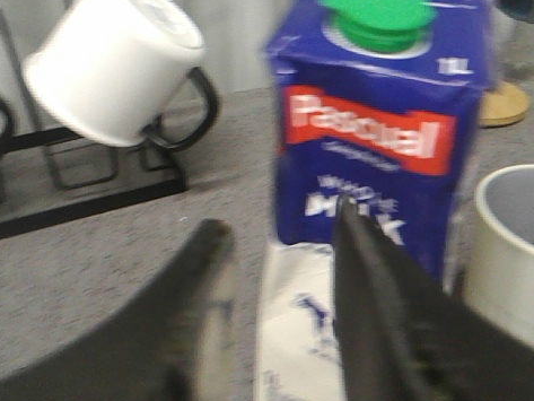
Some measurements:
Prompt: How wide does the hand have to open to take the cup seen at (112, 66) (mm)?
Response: 119

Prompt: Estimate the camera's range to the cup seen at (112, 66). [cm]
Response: 36.0

